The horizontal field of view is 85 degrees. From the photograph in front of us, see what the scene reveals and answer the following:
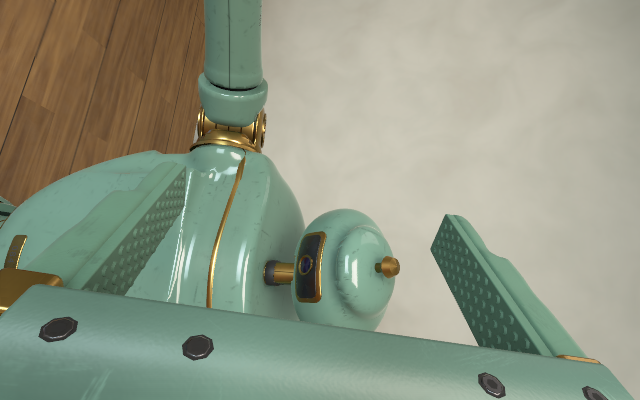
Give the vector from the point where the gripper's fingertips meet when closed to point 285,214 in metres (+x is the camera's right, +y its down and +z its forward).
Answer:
(-0.053, 0.019, 0.401)

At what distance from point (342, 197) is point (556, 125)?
123.1 cm

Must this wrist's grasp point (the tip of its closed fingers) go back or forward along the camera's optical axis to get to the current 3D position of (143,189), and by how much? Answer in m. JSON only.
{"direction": "back", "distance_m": 0.036}

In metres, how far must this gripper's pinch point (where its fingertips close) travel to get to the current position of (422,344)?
0.092

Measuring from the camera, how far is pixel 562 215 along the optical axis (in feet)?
5.833

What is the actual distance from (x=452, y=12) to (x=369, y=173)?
121.3cm

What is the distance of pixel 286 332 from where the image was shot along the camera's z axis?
2.44 inches

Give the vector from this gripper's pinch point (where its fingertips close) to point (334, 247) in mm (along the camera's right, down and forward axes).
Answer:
(18, 50, 245)

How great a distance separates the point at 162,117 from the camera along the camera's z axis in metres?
2.159

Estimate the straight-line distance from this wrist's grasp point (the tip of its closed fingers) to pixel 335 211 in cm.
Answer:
29.2

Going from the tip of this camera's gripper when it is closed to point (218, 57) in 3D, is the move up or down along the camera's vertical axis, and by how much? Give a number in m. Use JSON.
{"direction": "up", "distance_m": 0.201}

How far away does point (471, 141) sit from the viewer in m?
1.999

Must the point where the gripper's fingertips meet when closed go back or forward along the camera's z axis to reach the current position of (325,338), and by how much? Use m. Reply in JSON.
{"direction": "back", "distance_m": 0.090}

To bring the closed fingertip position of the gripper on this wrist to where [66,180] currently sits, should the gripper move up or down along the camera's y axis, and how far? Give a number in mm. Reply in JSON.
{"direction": "up", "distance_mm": 37}

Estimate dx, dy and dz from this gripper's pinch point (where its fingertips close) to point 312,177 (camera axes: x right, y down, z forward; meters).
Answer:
(-0.045, -0.143, 2.016)

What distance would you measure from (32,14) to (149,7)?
75.5cm

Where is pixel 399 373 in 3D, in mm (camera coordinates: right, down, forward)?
(13, 29, 59)

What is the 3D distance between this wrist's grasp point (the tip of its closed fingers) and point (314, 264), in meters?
0.254

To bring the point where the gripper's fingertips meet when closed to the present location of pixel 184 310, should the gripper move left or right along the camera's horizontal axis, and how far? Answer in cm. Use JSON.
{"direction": "left", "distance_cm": 2.2}

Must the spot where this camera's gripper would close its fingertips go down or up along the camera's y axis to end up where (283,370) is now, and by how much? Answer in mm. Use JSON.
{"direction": "down", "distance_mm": 23}
